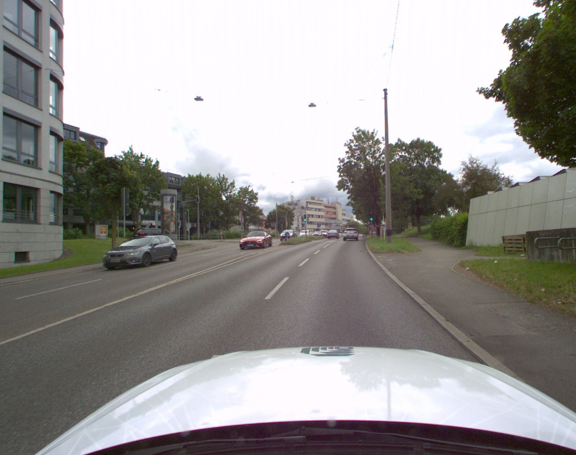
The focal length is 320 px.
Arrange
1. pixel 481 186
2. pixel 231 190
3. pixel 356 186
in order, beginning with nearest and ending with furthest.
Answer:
1. pixel 481 186
2. pixel 356 186
3. pixel 231 190

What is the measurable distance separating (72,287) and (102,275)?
3.09 metres

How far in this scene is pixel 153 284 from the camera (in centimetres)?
936

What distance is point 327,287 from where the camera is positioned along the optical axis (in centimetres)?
810

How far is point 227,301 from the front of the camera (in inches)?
268

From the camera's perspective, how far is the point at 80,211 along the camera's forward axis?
152 feet

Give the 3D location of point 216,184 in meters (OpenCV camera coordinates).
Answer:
(-15.30, -9.35, 73.55)

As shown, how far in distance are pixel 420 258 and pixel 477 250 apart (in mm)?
4686

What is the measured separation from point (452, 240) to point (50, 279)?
2308cm

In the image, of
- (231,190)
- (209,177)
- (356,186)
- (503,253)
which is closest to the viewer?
(503,253)

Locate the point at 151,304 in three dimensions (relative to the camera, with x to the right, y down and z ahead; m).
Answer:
(-2.67, 1.52, 6.82)

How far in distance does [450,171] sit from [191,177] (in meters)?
47.1

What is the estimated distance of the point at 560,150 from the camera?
539 centimetres

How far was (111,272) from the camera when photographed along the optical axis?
14164mm

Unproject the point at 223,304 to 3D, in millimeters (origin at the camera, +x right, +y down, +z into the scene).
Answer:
(-1229, 1504, 6602)

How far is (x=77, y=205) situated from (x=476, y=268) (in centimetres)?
4825

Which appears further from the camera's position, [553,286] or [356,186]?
[356,186]

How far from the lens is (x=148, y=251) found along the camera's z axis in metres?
15.7

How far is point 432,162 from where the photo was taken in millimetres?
38856

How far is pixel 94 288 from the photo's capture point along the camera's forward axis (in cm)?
933

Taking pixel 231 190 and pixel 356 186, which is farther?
pixel 231 190

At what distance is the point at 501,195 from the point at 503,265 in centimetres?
944

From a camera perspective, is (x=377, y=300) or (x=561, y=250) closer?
(x=377, y=300)
